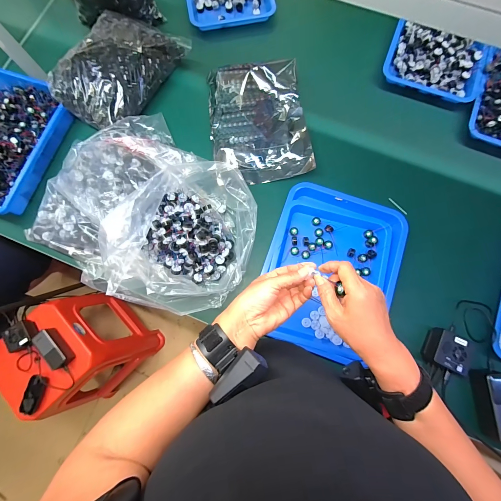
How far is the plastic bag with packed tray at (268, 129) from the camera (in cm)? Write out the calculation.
Edges: (245, 64), (269, 182)
Real size ~ 32.2 cm
Size in the image = sqrt((269 - 245)**2 + (182 - 64)**2) = 120 px
Focal length ~ 250 px
Distance = focal length * real size / size in the image = 250 * 32.2 / 120 = 67.1 cm
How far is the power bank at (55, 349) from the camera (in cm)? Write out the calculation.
Edges: (38, 331), (67, 365)
Real size ~ 14.4 cm
Size in the image = sqrt((67 - 38)**2 + (365 - 331)**2) = 45 px
Distance = focal length * real size / size in the image = 250 * 14.4 / 45 = 80.0 cm
